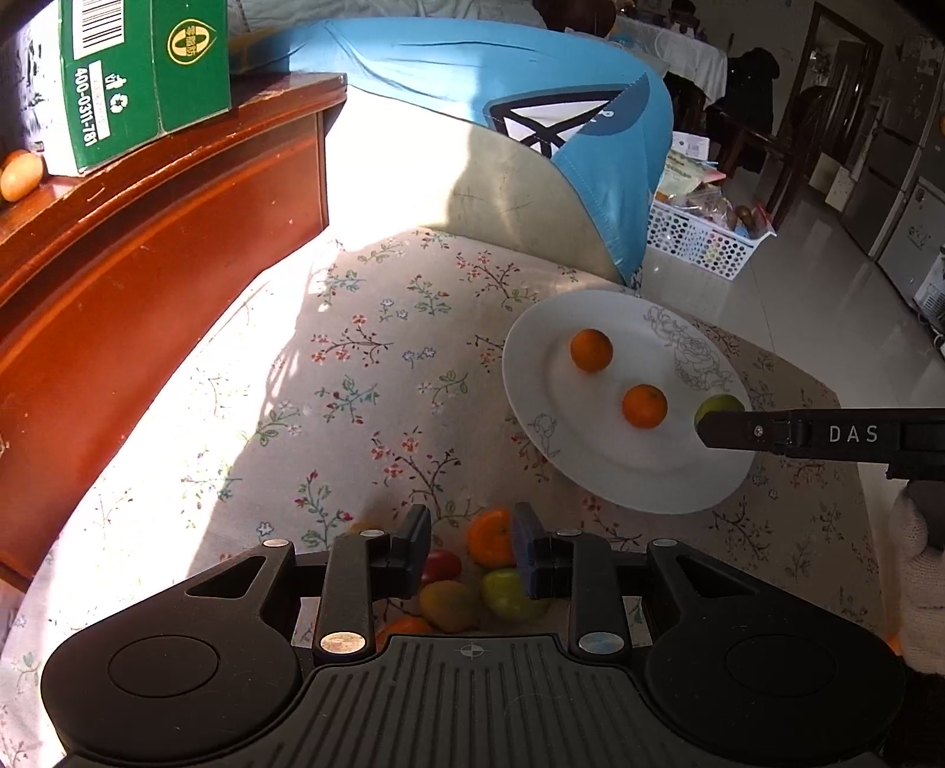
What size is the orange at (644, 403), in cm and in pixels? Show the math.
True size ≈ 2.9 cm
Endpoints: (644, 384), (644, 428)
Size in the image = 428 - 384 = 44 px
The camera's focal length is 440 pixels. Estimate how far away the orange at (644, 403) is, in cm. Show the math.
Distance = focal length · true size / size in the image = 440 · 2.9 / 44 = 29.0 cm
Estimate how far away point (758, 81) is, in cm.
149.5
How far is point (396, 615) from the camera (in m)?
0.203
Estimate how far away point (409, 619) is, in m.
0.196
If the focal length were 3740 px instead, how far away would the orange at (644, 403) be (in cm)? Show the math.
Distance = focal length · true size / size in the image = 3740 · 2.9 / 44 = 246.5 cm
